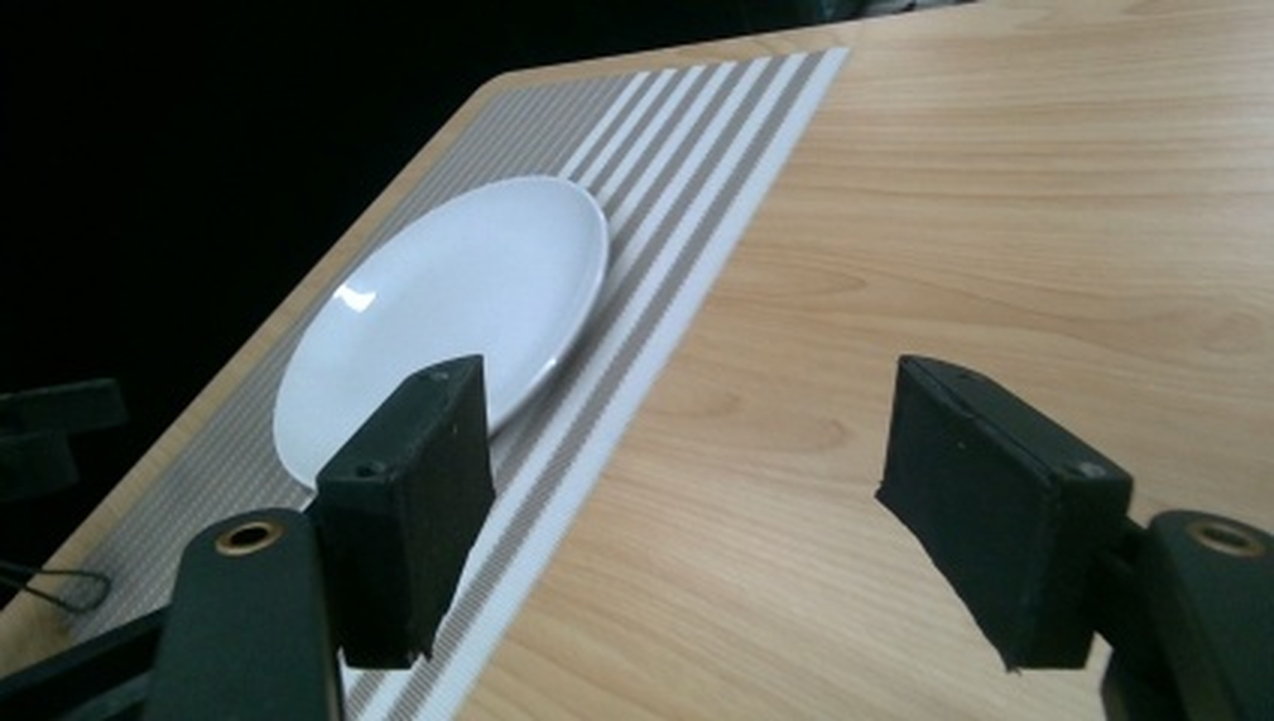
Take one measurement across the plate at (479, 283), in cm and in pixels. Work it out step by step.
Actual size ≈ 19.8 cm
Edge pixels: (289, 468), (595, 201)
Size in the image = sqrt((595 - 289)^2 + (468 - 201)^2) = 406 px
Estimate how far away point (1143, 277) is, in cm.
19.8
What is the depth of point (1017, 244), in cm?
22.6
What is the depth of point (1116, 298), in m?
0.198
